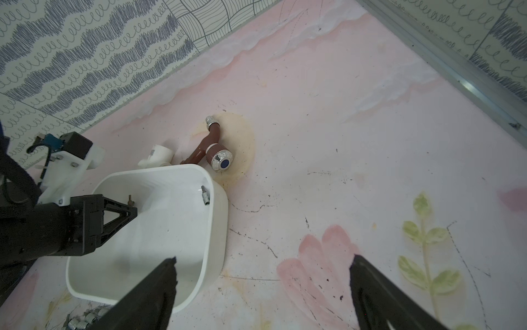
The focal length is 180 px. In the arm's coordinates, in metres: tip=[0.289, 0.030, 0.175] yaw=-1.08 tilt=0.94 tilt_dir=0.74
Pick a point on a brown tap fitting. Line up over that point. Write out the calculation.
Brown tap fitting: pixel (218, 155)
Going straight down, the gripper lands at: (303, 259)
Offset right in the image ≈ -0.113 m
Offset up in the image ≈ 0.134 m
Image right, in the arm's axes = (cos(yaw), sin(yaw)) = (cos(-1.08), sin(-1.08)) = (0.471, -0.882)
Image up, in the arm's axes = (-sin(yaw), cos(yaw)) = (0.882, 0.471)
Move = offset right × image right + offset up × image up = -0.113 × (0.471, -0.882) + 0.134 × (0.882, 0.471) = (0.065, 0.163) m
Goal = tip + move = (0.289, 0.030) + (0.065, 0.163) = (0.354, 0.193) m
Length of the move = √(0.065² + 0.163²) = 0.175 m
Lined up to begin with (within 0.02 m)? 0.175 ≥ 0.02, so no
